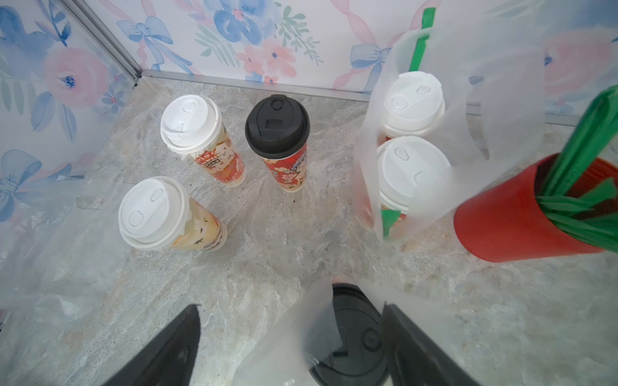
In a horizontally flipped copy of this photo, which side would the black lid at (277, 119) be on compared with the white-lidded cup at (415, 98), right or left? Right
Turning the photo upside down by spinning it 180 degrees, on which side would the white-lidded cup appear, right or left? Left
